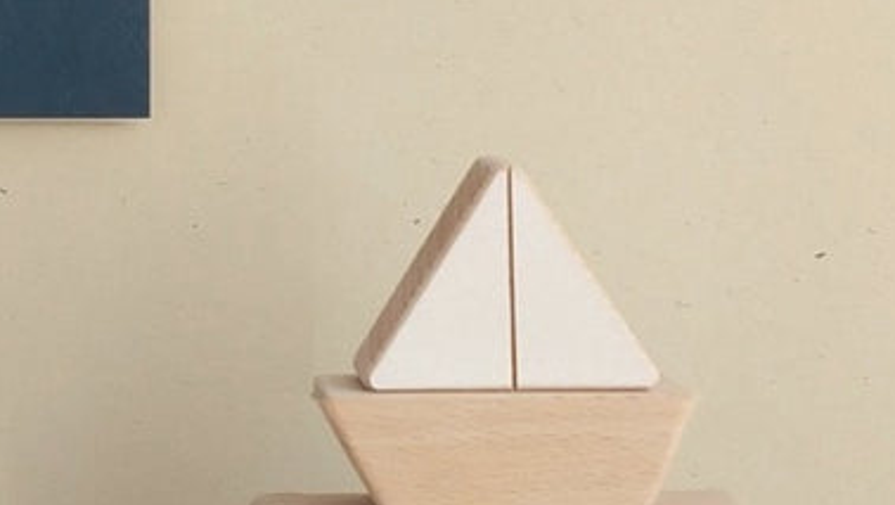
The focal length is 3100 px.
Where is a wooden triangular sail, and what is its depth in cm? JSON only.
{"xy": [500, 304], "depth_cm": 56.9}
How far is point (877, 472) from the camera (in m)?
0.683
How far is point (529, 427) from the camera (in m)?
0.564
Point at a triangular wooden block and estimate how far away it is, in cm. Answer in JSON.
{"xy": [451, 299], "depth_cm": 56.9}
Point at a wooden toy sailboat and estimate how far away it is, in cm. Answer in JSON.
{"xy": [503, 378], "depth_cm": 56.7}
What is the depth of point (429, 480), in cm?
56.6
